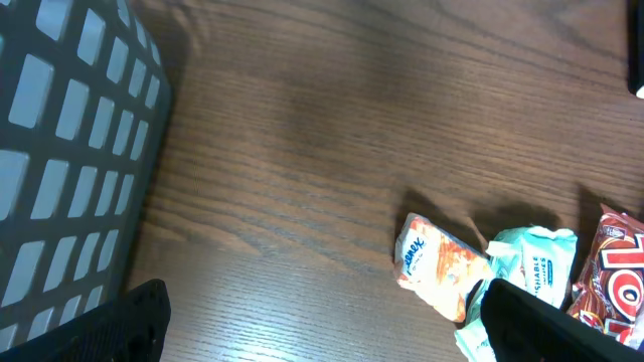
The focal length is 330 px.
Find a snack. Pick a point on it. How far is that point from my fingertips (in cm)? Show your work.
Where the fingertips would meet: pixel (321, 297), depth ≈ 9.5 cm
Snack: pixel (441, 267), depth ≈ 21.8 cm
Forward = object depth - fingertip depth = 21.8 - 9.5 = 12.3 cm
Right of the fingertips ≈ 7.9 cm
Down from the fingertips ≈ 2.4 cm
Distance = sqrt(forward^2 + right^2 + down^2) = sqrt(12.3^2 + 7.9^2 + 2.4^2) = 14.8 cm
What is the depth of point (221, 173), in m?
0.262
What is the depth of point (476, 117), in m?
0.270
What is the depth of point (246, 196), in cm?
26.0
